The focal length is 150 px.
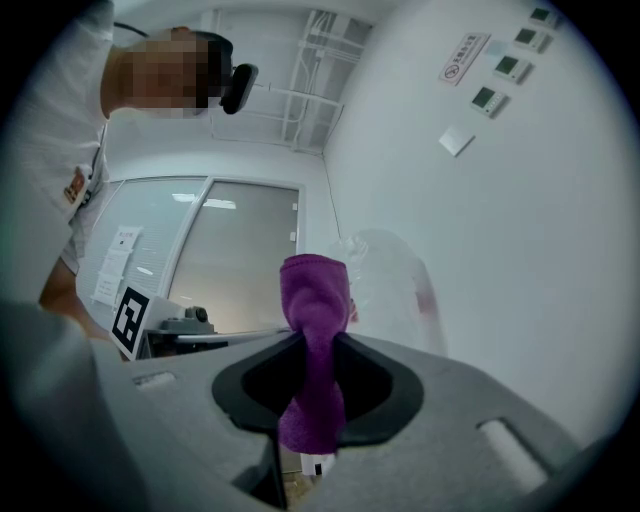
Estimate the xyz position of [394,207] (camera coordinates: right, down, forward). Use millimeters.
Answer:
(303, -204, 571)

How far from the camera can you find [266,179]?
4.721 feet

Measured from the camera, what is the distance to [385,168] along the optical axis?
631 mm

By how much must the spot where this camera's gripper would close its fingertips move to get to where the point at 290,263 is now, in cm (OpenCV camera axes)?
(-1.6, -4.8, 0.4)

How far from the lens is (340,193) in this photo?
1144mm

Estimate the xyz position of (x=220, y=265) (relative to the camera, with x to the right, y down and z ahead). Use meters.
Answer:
(-0.736, 0.064, 0.979)

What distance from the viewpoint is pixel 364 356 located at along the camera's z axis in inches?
2.63

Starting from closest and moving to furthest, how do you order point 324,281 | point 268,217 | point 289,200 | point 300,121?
point 324,281
point 268,217
point 289,200
point 300,121

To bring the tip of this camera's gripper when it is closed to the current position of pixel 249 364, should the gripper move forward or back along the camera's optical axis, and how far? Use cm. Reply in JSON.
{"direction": "back", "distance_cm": 5.0}

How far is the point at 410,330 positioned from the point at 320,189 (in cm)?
156.8

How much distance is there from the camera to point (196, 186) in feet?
3.89

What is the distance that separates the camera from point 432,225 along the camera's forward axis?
39.9 centimetres

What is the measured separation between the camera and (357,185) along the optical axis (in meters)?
0.89

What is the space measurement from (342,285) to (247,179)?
1696mm

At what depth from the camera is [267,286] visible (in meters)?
1.02

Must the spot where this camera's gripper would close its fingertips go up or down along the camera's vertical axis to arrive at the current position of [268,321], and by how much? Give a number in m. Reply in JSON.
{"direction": "down", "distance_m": 0.374}

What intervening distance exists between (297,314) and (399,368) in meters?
0.07

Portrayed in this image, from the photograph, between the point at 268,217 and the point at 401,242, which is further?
the point at 268,217

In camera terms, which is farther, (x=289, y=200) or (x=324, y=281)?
(x=289, y=200)

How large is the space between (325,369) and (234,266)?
3.665ft

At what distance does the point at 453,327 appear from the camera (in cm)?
29.8

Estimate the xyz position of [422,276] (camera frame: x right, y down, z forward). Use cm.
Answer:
(31.2, 6.1, 41.1)

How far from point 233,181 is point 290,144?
1122mm

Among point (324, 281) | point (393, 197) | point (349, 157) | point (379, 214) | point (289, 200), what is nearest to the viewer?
point (324, 281)

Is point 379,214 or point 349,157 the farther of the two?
point 349,157

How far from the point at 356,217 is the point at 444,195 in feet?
1.78

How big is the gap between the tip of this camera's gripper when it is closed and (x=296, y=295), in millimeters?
27
